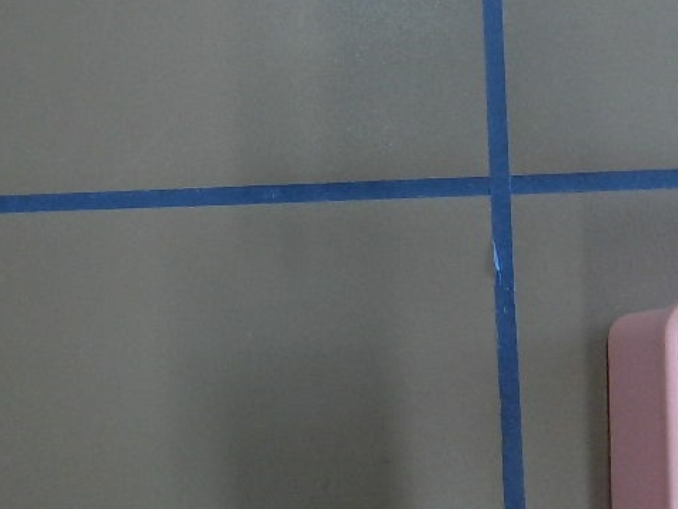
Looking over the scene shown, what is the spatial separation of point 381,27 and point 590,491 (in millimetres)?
261

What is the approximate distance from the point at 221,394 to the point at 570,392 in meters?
0.178

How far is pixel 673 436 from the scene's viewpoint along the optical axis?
9.16 inches

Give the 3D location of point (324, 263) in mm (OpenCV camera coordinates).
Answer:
(-8, 4, 351)

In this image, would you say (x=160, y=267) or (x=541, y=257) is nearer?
(x=541, y=257)

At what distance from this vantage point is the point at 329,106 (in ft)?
1.166

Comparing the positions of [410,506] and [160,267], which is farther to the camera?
[160,267]

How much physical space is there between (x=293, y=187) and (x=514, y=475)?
0.607 feet

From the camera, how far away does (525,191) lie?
341mm

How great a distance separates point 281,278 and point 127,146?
11.5cm

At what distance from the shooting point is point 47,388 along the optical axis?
364 millimetres

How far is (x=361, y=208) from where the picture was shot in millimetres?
350

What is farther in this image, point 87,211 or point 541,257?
point 87,211

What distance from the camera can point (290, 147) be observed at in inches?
14.03

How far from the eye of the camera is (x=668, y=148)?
335 millimetres

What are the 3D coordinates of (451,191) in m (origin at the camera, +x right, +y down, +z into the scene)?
(0.059, -0.033, 0.346)

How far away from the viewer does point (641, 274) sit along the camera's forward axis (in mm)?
333

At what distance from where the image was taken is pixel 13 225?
0.371 metres

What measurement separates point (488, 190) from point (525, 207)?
0.068ft

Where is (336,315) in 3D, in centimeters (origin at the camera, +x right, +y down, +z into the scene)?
(-0.2, 3.2, 34.9)

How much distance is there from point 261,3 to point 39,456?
0.277 meters
